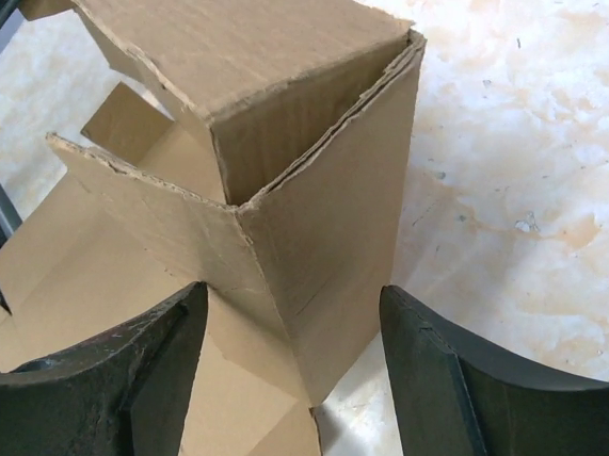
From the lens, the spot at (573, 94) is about 9 in away.
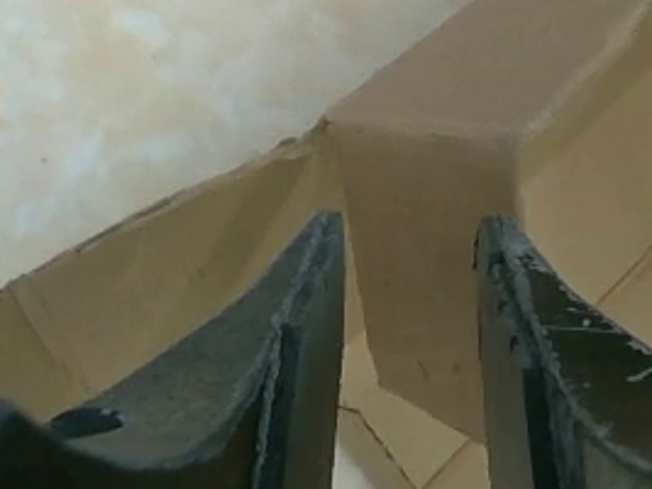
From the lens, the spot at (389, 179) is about 7 in away.
